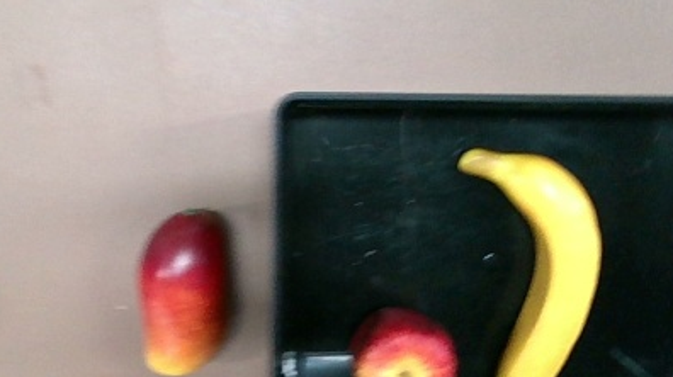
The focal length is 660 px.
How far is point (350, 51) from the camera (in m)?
0.451
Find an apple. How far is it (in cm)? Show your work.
Pixel: (403, 352)
Edge pixels: (354, 361), (456, 361)
Span in the image = 456 - 354 = 102 px
Physical span ~ 6.9 cm
Distance = focal length * physical span / span in the image = 660 * 6.9 / 102 = 44.6 cm
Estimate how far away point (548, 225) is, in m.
0.438
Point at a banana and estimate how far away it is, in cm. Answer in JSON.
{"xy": [539, 187], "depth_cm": 43.0}
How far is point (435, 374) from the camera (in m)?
0.443
